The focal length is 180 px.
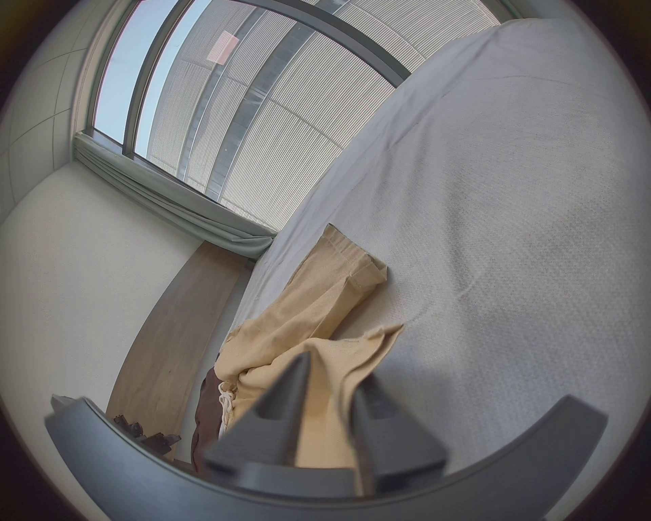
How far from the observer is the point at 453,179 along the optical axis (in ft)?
0.433

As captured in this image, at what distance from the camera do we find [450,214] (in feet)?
0.399

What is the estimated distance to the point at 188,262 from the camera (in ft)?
3.429

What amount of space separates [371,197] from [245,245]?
1.124m

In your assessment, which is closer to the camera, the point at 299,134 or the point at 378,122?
the point at 378,122

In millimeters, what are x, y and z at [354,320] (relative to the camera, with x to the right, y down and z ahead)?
(28, 54, 156)

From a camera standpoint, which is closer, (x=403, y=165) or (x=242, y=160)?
(x=403, y=165)

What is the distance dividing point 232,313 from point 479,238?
1213 millimetres

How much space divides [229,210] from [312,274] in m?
1.100

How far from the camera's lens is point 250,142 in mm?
939

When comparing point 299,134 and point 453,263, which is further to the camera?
point 299,134

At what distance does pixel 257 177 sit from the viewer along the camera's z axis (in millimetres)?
1089

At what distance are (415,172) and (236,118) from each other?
47.24 inches

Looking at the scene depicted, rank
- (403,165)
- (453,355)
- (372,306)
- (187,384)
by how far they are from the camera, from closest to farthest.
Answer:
(453,355), (372,306), (403,165), (187,384)

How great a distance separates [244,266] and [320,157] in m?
0.960

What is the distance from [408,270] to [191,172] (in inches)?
61.61

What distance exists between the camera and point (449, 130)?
0.532 feet

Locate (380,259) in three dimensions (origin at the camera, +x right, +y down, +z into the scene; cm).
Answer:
(5.7, -0.1, 17.3)

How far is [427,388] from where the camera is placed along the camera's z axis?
7.7cm

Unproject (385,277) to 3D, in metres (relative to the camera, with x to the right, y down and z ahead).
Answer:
(0.050, 0.013, 0.139)

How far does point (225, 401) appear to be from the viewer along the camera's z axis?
0.290 meters

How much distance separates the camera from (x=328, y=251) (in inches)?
11.43

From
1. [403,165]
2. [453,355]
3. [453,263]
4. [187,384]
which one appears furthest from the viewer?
[187,384]
